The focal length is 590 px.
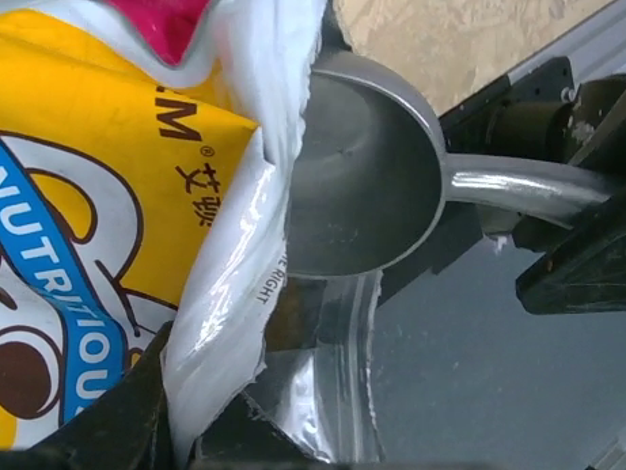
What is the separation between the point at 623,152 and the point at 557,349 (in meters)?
0.55

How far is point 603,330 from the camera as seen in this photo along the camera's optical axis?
730 mm

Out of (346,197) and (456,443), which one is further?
(456,443)

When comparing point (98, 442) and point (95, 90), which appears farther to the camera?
point (95, 90)

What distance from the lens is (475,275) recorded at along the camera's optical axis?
0.57 meters

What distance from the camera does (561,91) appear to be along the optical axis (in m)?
0.58

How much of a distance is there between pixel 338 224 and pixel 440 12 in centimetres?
35.4

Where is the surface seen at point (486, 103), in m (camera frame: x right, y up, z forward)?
(0.147, 0.113, 0.533)

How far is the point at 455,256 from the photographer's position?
550mm

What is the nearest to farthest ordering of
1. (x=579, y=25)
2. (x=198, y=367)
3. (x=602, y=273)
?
(x=198, y=367) → (x=602, y=273) → (x=579, y=25)

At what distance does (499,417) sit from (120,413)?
62.4 cm

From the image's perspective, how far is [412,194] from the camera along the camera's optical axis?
183mm

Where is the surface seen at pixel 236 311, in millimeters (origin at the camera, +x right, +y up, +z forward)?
(-13, -13, 98)

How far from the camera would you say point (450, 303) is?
0.56m

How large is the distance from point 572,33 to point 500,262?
22.4 cm

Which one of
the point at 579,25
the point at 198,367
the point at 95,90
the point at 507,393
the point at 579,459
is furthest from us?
the point at 579,459

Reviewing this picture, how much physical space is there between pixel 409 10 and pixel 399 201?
330mm

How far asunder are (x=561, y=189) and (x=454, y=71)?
0.35m

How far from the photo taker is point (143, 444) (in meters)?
0.07

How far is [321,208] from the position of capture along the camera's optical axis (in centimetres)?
19.6

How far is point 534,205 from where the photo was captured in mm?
186

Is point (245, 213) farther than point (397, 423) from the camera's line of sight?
No

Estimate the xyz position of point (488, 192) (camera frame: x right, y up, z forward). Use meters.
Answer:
(0.051, 0.013, 0.186)
